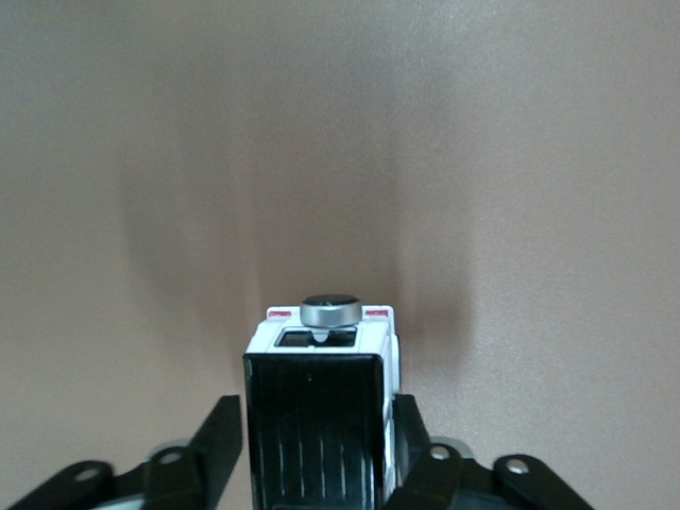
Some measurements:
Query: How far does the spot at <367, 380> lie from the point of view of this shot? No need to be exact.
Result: 122 mm
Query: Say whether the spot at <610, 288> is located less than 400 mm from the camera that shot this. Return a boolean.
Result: True
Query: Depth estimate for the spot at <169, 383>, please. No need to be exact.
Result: 186 mm
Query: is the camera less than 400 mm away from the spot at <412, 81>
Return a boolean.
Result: True
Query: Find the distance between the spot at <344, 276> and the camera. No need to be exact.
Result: 171 mm
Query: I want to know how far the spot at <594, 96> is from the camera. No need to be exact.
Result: 152 mm
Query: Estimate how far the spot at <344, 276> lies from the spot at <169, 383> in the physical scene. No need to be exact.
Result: 95 mm
